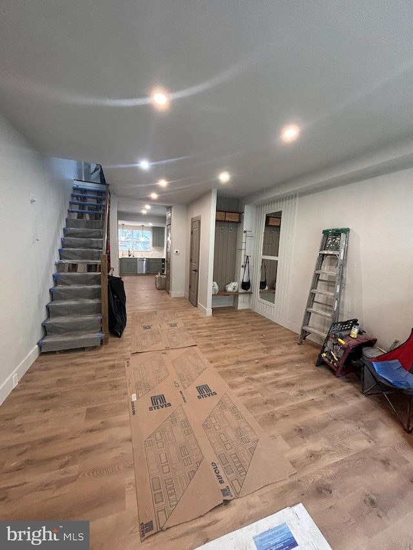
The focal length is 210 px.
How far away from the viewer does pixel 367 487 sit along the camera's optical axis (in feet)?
4.51

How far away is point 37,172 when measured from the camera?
2732 millimetres

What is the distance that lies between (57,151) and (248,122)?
2542mm

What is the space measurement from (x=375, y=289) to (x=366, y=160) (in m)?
1.57

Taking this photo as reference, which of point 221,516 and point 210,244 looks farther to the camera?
point 210,244

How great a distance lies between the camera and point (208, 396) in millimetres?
2135

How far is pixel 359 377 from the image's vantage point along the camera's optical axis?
2598mm

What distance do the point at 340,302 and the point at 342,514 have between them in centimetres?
242

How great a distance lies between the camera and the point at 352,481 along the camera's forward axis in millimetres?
1406

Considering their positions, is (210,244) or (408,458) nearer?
(408,458)

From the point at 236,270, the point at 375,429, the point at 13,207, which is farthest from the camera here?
the point at 236,270

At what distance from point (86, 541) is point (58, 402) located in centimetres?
122

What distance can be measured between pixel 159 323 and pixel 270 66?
12.3 feet

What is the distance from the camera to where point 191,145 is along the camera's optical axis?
244 centimetres

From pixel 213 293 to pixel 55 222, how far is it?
3225mm

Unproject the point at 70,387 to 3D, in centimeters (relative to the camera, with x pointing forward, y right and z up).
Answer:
(219, -142, -117)

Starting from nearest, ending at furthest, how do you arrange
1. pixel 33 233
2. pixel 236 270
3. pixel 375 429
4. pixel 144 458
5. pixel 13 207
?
pixel 144 458
pixel 375 429
pixel 13 207
pixel 33 233
pixel 236 270

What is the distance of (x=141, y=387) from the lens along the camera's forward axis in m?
2.24

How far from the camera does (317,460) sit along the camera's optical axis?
153 centimetres

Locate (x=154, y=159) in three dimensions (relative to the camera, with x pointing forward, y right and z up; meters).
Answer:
(2.91, -0.72, 1.60)

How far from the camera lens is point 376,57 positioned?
1247 mm

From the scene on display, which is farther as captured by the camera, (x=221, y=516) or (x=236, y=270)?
(x=236, y=270)

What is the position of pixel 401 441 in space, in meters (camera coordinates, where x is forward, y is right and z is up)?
(1.72, 1.59, -1.36)
